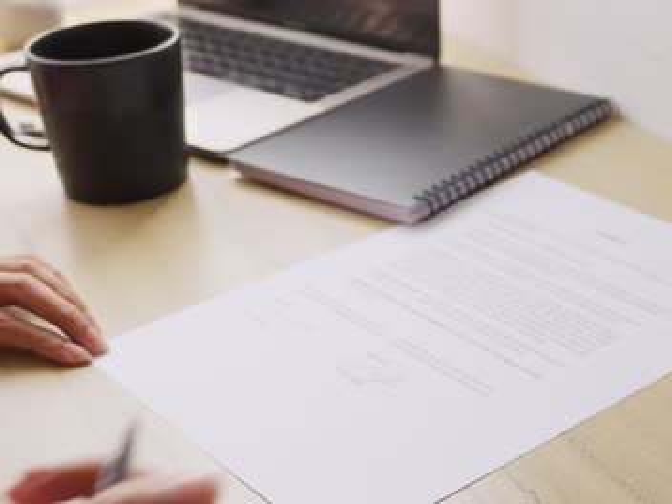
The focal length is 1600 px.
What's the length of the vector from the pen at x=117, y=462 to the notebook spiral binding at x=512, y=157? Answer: 32.5cm
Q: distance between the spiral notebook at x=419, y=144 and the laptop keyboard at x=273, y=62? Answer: 18.3cm
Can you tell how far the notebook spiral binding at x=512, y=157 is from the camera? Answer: 94.7cm
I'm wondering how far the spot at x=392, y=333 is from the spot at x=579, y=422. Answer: 11.3cm
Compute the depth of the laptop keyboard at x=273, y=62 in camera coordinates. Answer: 108.9cm
